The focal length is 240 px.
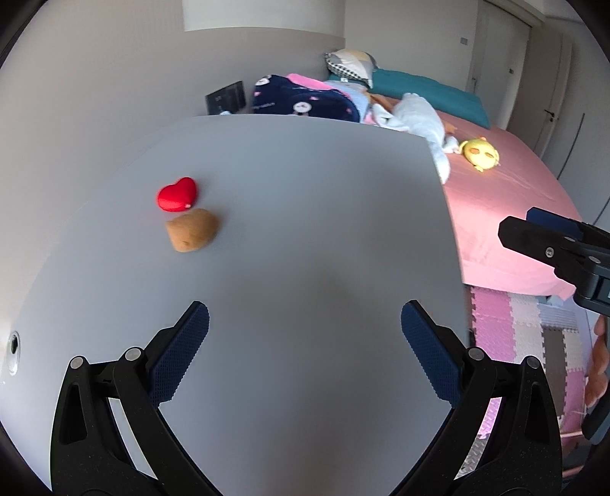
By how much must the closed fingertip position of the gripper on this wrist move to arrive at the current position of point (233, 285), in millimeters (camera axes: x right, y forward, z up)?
(-54, 38, 4)

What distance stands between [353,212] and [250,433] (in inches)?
7.93

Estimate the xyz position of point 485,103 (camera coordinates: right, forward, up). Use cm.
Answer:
(297.3, 252.2, 233.4)

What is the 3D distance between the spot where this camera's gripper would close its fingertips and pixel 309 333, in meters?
0.029

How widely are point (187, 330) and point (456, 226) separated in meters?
0.917

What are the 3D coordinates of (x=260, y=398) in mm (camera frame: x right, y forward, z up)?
(-28, 117, -93)

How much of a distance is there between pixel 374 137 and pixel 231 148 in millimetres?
222

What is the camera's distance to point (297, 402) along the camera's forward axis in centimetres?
11.7

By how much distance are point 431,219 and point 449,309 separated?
0.334 feet

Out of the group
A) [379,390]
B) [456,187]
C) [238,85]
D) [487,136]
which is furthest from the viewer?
[487,136]

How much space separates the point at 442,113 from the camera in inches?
53.01

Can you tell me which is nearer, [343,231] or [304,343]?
[304,343]

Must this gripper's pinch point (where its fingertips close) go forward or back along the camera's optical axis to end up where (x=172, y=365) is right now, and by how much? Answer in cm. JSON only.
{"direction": "back", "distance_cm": 6.2}

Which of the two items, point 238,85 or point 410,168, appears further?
point 238,85

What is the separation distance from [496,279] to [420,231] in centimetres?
104.8

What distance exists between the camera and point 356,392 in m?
0.121

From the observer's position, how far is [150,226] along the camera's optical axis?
0.209 meters

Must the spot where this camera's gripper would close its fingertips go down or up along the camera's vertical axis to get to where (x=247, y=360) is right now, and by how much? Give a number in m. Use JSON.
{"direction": "down", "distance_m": 0.039}

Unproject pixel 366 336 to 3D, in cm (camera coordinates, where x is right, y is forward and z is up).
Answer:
(4.0, 14.5, -6.1)

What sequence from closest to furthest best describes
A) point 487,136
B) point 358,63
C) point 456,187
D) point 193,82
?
point 193,82 < point 456,187 < point 487,136 < point 358,63

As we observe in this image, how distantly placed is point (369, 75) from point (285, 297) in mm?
1850

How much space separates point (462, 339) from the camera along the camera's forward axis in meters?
0.137

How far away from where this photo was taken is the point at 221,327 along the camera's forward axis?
147 millimetres

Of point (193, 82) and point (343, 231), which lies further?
point (193, 82)

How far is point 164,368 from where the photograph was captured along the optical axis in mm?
63

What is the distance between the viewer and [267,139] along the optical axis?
1.073ft

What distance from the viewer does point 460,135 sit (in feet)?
3.470
